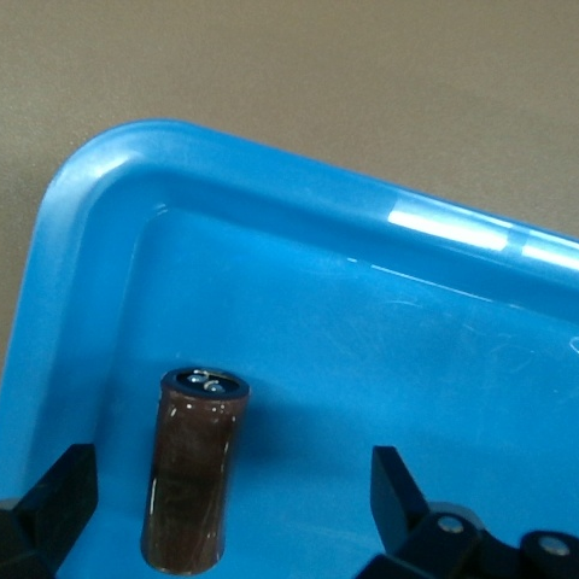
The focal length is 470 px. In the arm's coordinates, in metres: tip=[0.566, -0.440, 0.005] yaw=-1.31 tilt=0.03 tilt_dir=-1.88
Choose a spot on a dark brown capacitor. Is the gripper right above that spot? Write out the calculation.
Dark brown capacitor: at (194, 471)
Spot straight below the gripper: (233, 471)
Offset right in the picture ≈ -0.012 m
Offset up in the picture ≈ 0.010 m
Picture right, in the arm's axes = (cos(yaw), sin(yaw)) = (cos(-1.31), sin(-1.31)) = (0.258, -0.966)
Picture up, in the arm's axes = (-sin(yaw), cos(yaw)) = (0.966, 0.258)
Move = offset right · picture right + offset up · picture up = -0.012 · (0.258, -0.966) + 0.010 · (0.966, 0.258) = (0.007, 0.014) m
Goal = tip + move = (0.566, -0.440) + (0.007, 0.014) = (0.573, -0.426) m
Distance to move = √(0.007² + 0.014²) = 0.016 m
Lined up (within 0.02 m)? 0.016 < 0.02, so yes
